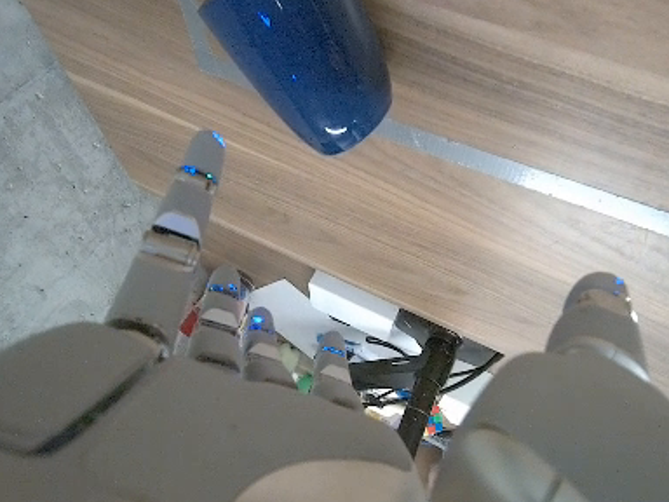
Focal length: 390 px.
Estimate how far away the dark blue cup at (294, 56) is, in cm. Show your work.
True size: about 7.4 cm
Edge pixels: (255, 86), (361, 7)
Size in pixels = sqrt((361 - 255)^2 + (86 - 7)^2) = 132 px
Distance from the camera = focal length * true size / size in pixels = 390 * 7.4 / 132 = 21.9 cm
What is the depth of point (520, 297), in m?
0.406
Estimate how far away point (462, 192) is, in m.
0.333
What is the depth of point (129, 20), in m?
0.346
